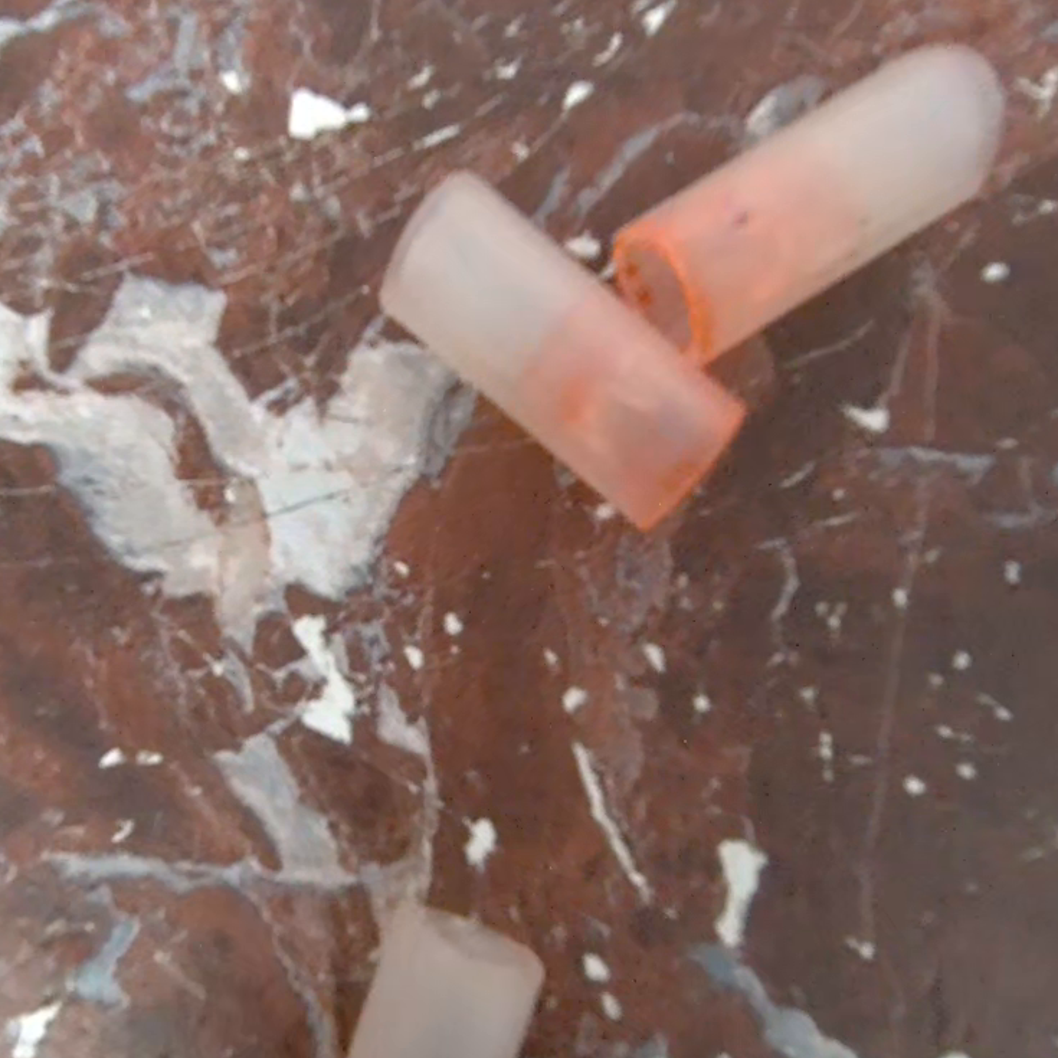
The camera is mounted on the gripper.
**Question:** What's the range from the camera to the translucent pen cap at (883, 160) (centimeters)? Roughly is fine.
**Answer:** 9 centimeters.

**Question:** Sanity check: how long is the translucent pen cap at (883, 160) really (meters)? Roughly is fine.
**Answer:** Approximately 0.04 meters.

